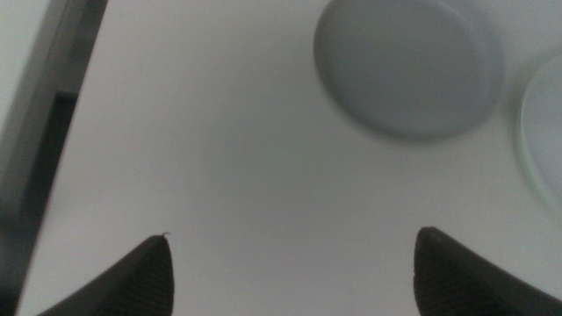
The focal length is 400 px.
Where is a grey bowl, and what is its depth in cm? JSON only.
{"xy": [408, 65], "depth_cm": 40.4}
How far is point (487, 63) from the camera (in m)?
0.410
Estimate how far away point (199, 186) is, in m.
0.350
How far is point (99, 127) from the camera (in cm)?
36.5
